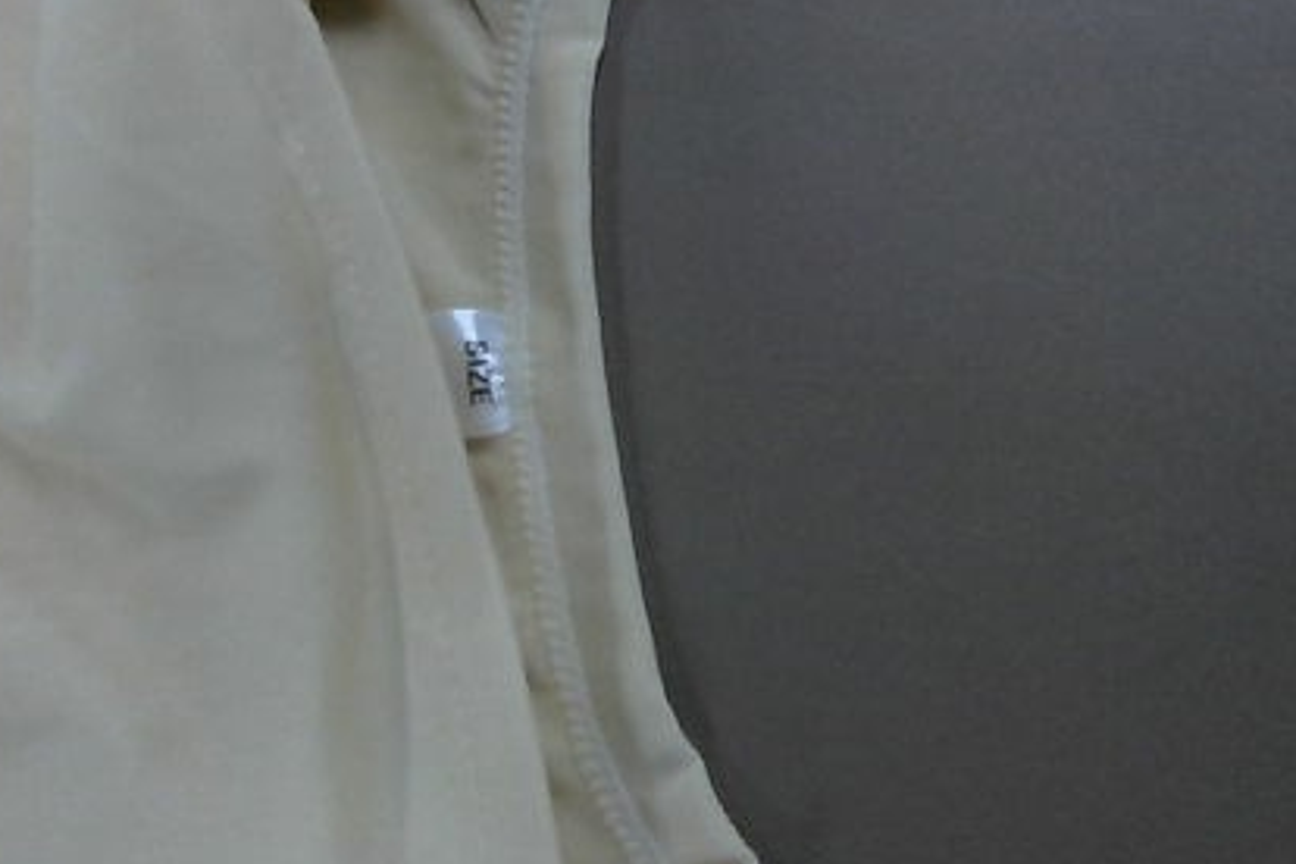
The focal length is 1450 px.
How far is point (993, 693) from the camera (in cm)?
21.7
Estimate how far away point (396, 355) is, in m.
0.226
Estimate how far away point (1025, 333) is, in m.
0.227
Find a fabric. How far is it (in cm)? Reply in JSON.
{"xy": [223, 677], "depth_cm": 22.2}
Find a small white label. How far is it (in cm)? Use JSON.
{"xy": [468, 333], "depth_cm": 23.2}
